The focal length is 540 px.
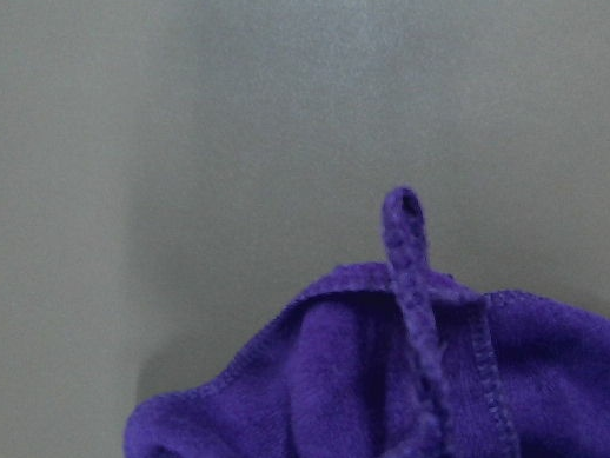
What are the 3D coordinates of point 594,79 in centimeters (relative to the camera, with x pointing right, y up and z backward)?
(10.2, 5.3, -19.1)

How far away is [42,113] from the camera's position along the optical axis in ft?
0.628

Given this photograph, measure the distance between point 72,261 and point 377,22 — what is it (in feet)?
0.443

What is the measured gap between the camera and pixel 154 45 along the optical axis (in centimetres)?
19.2

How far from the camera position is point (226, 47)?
19.2 cm

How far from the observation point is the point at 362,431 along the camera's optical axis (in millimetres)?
151

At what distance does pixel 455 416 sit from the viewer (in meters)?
0.155

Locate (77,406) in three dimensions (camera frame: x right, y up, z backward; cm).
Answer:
(-7.7, -6.0, -18.5)

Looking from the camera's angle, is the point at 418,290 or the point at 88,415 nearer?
the point at 418,290

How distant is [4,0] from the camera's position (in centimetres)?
19.4

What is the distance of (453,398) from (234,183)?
99mm

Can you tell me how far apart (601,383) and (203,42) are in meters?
0.172

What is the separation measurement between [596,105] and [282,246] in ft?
0.398

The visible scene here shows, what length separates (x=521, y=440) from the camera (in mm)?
161

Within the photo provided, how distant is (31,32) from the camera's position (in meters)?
0.193

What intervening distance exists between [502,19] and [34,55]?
16.5 cm

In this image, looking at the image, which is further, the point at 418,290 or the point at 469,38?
the point at 469,38

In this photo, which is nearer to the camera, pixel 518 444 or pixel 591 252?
pixel 518 444

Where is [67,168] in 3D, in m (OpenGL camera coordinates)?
(-0.082, 0.021, -0.190)

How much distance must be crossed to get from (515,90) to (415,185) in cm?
4.9

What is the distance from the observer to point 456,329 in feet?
0.536
